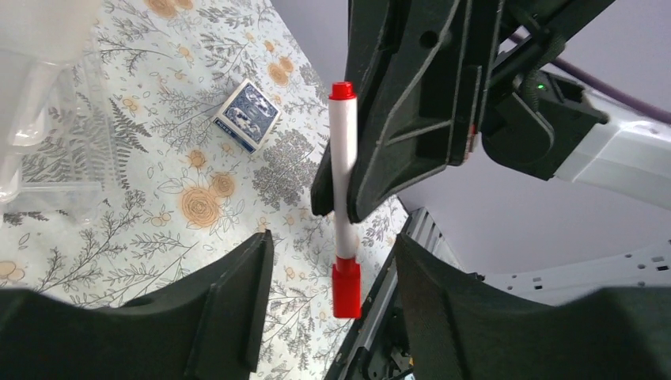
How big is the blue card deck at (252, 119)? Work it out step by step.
Actual size ≈ 6.5 cm
Endpoints: (228, 98), (269, 133)
Size in the image = √((269 − 228)² + (133 − 98)²) = 54 px
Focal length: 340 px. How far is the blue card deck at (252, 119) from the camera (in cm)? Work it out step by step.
Distance = focal length × actual size / size in the image = 340 × 6.5 / 54 = 40.9 cm
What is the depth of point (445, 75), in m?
0.159
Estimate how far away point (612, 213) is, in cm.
61.8
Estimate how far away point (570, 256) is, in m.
0.683
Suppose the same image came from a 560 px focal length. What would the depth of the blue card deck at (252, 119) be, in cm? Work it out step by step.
Distance = focal length × actual size / size in the image = 560 × 6.5 / 54 = 67.4 cm
